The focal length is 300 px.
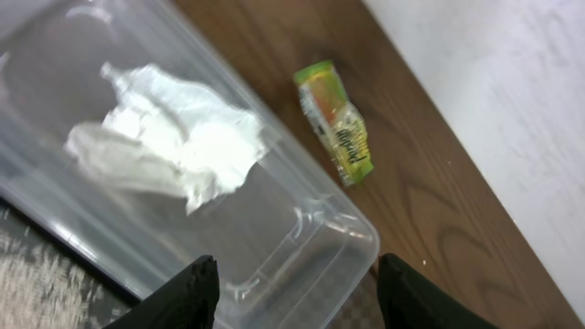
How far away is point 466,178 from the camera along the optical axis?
15.83 inches

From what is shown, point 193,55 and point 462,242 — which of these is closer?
point 193,55

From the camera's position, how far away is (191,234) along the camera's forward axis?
27.7 centimetres

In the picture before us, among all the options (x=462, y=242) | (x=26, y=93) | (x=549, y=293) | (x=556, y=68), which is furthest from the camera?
(x=549, y=293)

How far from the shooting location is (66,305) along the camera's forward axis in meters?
0.240

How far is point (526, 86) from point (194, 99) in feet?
1.009

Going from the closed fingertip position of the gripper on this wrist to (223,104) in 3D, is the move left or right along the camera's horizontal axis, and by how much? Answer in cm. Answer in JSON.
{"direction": "left", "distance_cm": 5.5}

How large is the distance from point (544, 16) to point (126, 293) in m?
0.417

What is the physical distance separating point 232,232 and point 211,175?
78mm

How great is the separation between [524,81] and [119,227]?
0.396 meters

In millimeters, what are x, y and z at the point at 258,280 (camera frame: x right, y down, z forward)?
(-37, 116, 298)

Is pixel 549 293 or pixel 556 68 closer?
pixel 556 68

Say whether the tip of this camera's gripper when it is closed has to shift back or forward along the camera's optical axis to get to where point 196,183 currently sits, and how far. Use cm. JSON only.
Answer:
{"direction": "forward", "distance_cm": 14.7}

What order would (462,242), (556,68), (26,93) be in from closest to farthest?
1. (26,93)
2. (556,68)
3. (462,242)

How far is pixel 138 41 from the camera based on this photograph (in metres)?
0.262

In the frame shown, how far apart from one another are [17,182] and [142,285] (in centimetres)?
12.7

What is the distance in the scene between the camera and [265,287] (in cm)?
30.1

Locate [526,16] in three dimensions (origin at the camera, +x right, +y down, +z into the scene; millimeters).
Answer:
(192, -123, 244)

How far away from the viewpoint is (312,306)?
23.8 centimetres

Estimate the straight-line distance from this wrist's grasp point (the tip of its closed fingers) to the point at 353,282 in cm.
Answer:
14.8

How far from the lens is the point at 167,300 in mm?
69

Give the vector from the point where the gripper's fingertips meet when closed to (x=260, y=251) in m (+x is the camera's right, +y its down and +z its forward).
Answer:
(-0.034, 0.054, 0.204)

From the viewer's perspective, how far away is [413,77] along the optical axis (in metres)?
0.373

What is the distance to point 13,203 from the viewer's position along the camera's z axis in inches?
9.01

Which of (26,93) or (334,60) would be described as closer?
(26,93)

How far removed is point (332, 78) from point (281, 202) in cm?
14.2

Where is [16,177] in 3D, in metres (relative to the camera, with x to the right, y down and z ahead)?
(-0.217, 0.010, 0.229)
